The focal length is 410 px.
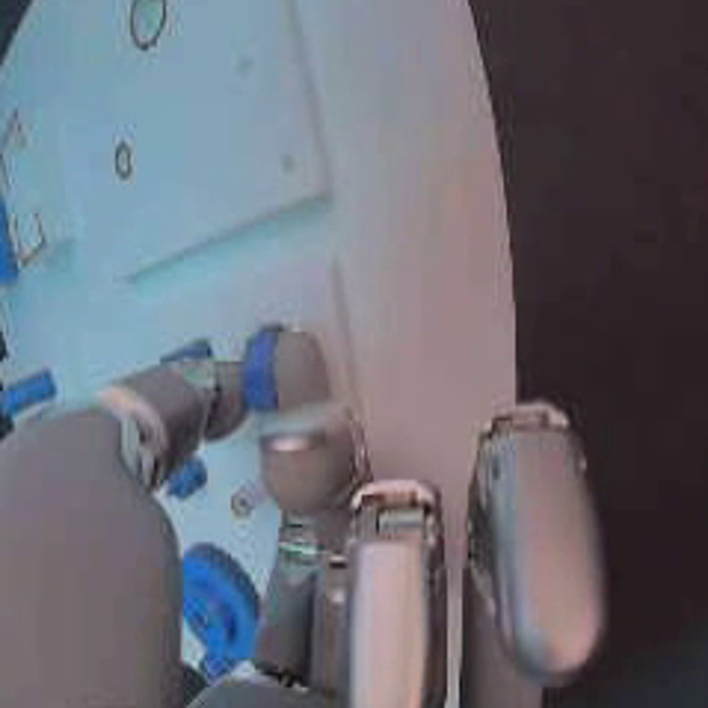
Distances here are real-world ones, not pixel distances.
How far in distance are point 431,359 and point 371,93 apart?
0.068 m

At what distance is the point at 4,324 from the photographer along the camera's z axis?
24.9 cm

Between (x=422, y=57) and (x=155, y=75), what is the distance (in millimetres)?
101

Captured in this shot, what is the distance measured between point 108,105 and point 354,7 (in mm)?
114

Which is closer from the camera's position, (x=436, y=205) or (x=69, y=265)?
(x=436, y=205)

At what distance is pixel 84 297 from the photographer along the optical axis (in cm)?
18.9

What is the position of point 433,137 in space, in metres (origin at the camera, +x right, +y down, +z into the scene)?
(0.025, -0.051, 0.117)

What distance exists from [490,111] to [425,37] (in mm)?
25

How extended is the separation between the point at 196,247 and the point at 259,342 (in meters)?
0.048

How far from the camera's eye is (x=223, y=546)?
18.8 cm

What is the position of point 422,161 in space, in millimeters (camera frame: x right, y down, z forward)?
(22, -46, 120)

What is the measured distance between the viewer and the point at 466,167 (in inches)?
4.59

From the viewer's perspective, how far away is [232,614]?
182 mm

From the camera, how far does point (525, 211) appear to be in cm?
11.5

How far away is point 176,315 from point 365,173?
0.306 ft

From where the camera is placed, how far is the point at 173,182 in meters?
0.145

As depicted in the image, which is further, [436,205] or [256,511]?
[256,511]

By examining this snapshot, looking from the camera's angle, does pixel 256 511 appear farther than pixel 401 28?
Yes

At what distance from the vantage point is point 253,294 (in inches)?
5.83

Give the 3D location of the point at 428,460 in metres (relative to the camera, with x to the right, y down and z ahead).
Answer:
(0.026, 0.028, 0.139)

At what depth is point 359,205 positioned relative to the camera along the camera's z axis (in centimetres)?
12.9
